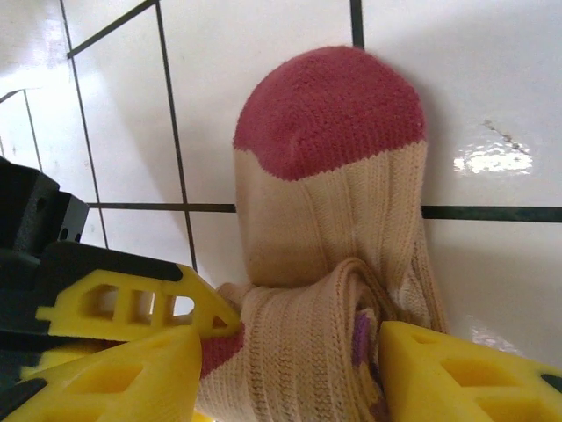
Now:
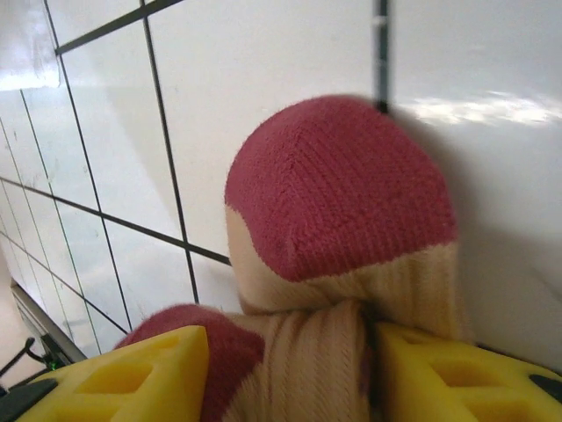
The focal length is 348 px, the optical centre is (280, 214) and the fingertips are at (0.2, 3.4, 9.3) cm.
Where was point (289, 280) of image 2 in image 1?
[288, 178]
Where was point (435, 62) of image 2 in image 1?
out of view
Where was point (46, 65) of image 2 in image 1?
[58, 65]
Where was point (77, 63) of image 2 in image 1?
[88, 59]
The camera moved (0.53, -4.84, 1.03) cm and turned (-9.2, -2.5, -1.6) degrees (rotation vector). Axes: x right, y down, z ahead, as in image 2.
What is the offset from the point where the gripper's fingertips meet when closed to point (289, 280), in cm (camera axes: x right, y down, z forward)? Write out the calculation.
Match in image 1: (288, 178)
Lens distortion: small
Without the rotation = (288, 178) rotated by (9.2, 2.5, 1.6) degrees = (306, 120)
Shift in y = 120 − 280 = -160 px
Pixels from centre = 120 − 214 = -94 px
Depth = (focal length × move down − pixels from centre × move ahead) ÷ shift = (348 × (-4.84) − (-94) × 1.03) ÷ (-160) = (-1684.32 − (-96.82)) ÷ (-160) = -1587.5 ÷ (-160) = 9.9 cm
Right of the camera = (x − centre x) × depth ÷ focal length = (289 − 280) × 9.9 ÷ 348 = 0.3 cm
Down from the camera = (y − centre y) × depth ÷ focal length = (280 − 214) × 9.9 ÷ 348 = 1.9 cm
Offset = (right, down, depth) − fingertips = (0.3, 1.9, 9.9) − (0.2, 3.4, 9.3) = (0.1, -1.5, 0.6) cm
Would the fingertips close on that exact spot? maybe
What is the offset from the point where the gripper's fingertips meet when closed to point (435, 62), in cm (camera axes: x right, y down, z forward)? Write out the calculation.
Match in image 1: out of view, so can't triangulate
Estimated depth ≈ 7.3 cm
Right of the camera = (x − centre x) × depth ÷ focal length = (435 − 280) × 7.3 ÷ 348 = 3.3 cm
Down from the camera = (y − centre y) × depth ÷ focal length = (62 − 214) × 7.3 ÷ 348 = -3.2 cm
Offset = (right, down, depth) − fingertips = (3.3, -3.2, 7.3) − (0.2, 3.4, 9.3) = (3.1, -6.6, -2.0) cm
Would the fingertips close on that exact spot? no
